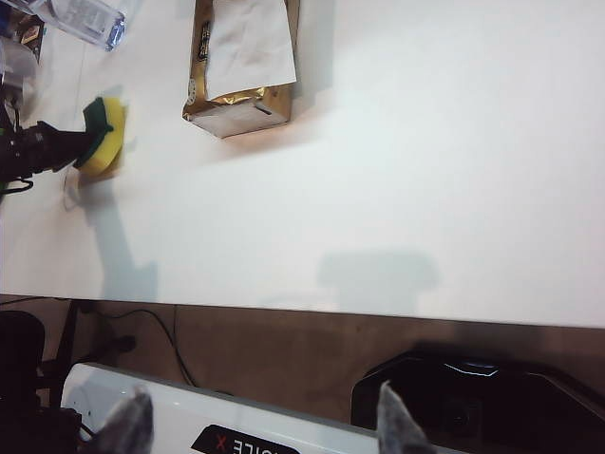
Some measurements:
[request] Which of these two is further from the camera: the sponge at (104,135), the point at (444,217)?
[reply] The sponge at (104,135).
[request] What distance separates the point at (170,277) from the camera? A rough figure will do.
[reply] I'd estimate 489 millimeters.
[request] Distance between the sponge at (104,135) and the point at (37,200) please
A rough figure will do.
[reply] My estimate is 254 millimeters.
[request] distance camera the point at (435,162)
A rough figure will do.
[reply] Roughly 318 millimeters.
